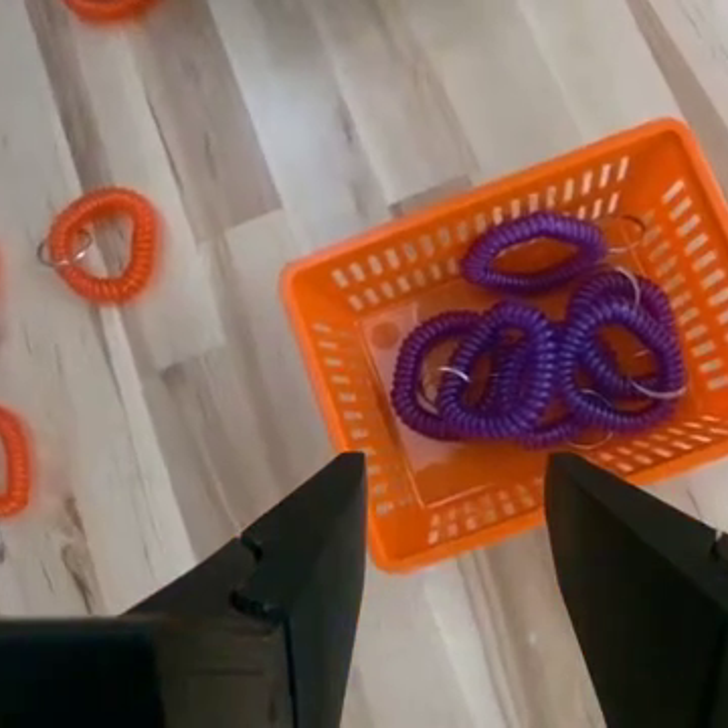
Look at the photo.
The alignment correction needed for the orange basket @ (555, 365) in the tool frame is 4 cm right and 3 cm down.
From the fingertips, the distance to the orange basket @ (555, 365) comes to 14 cm.
